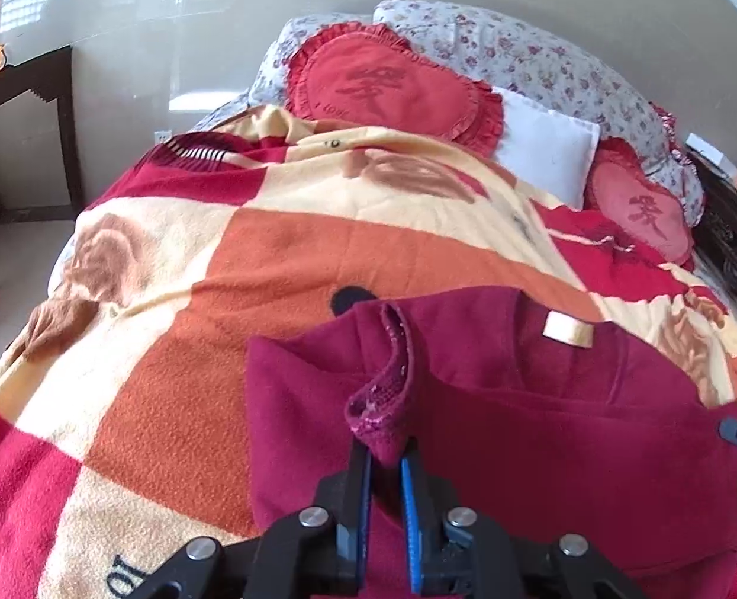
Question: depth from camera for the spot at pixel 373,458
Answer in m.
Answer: 0.098m

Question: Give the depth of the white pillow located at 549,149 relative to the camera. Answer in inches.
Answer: 26.1in

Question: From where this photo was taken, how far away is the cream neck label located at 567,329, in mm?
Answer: 241mm

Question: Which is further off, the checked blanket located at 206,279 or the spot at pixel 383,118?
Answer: The spot at pixel 383,118

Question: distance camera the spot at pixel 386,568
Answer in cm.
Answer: 12.4cm

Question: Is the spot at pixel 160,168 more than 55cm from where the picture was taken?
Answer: Nope

